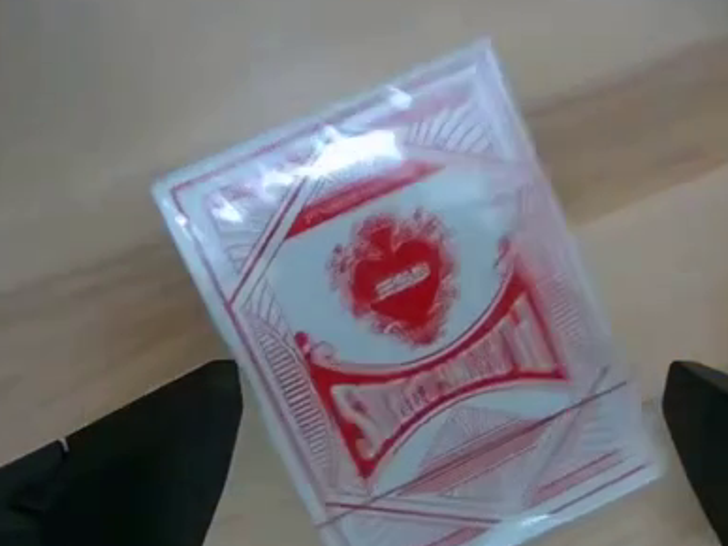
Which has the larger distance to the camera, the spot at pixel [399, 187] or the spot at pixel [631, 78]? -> I'd go with the spot at pixel [631, 78].
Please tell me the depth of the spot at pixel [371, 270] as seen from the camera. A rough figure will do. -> About 11 cm from the camera.
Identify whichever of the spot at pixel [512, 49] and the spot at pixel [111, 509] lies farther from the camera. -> The spot at pixel [512, 49], it's more distant.
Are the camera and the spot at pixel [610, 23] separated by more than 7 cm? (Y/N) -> Y
